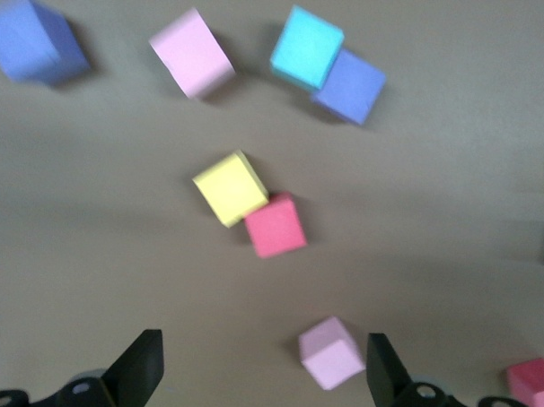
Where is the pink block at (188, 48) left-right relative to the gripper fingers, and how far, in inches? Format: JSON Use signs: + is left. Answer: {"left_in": 3.7}
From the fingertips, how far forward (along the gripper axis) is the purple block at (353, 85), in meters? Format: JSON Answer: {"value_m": 0.237}
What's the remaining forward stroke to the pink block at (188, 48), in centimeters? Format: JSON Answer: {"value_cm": 21.7}
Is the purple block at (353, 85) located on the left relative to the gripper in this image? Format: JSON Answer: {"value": false}
